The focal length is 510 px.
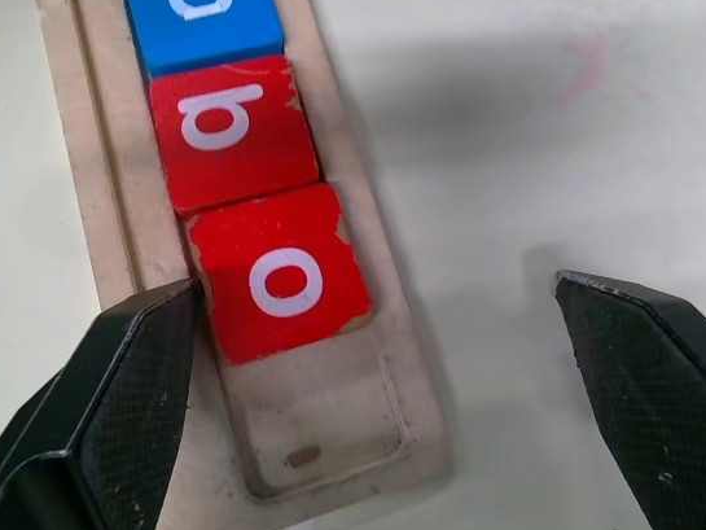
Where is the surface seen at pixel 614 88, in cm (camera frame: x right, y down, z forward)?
(7.1, -4.8, 14.0)

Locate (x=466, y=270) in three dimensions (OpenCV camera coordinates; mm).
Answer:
(27, 1, 122)

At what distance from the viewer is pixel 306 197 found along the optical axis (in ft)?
0.357

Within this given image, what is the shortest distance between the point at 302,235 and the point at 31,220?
0.209 feet

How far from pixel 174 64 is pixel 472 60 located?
7.7 centimetres

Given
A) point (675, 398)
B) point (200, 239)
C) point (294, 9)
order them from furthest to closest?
point (294, 9)
point (200, 239)
point (675, 398)

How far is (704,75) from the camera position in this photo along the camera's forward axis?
14.5 centimetres

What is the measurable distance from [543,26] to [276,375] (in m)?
0.118

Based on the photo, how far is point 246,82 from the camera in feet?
0.376

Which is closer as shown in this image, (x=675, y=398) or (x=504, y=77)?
(x=675, y=398)

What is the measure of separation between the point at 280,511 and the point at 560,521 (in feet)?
0.195

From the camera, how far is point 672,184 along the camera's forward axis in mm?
135

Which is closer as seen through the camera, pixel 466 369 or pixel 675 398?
pixel 675 398

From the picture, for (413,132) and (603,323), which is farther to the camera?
(413,132)

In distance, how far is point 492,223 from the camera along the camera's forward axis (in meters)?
0.126

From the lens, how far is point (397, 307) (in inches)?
4.59

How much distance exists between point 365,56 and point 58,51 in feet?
0.250

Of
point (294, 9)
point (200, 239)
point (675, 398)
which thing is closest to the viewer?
point (675, 398)

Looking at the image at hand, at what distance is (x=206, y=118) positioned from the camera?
11.1 centimetres

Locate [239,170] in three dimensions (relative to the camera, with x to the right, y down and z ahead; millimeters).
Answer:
(-24, -20, 109)

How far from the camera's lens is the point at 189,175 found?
107 mm

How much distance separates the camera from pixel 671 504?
0.237 ft

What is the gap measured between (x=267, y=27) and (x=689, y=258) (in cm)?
11.9
